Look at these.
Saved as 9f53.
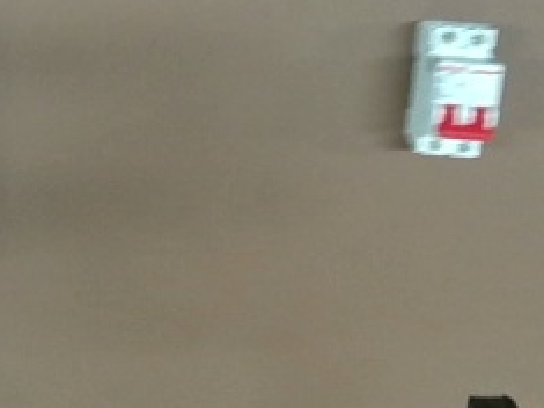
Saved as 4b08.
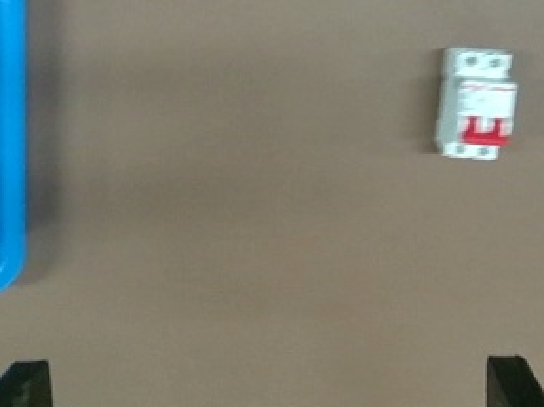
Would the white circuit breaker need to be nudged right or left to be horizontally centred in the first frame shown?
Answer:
left
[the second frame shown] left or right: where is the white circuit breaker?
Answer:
right
